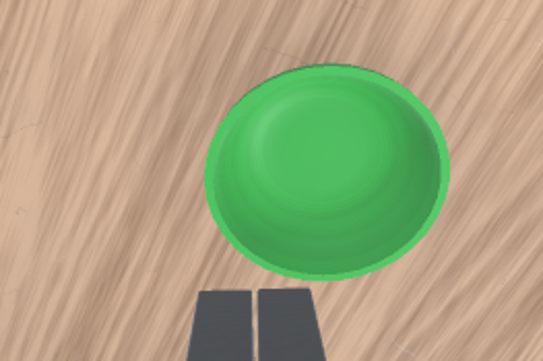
<question>Looking at the gripper, is the bowl at [327, 172] off to its left or its right?
[A] right
[B] left</question>
<answer>A</answer>
<question>What distance along the pointing axis separates the jaws from the bowl at [327, 172]?
[A] 7.2 cm
[B] 14.2 cm</question>
<answer>B</answer>
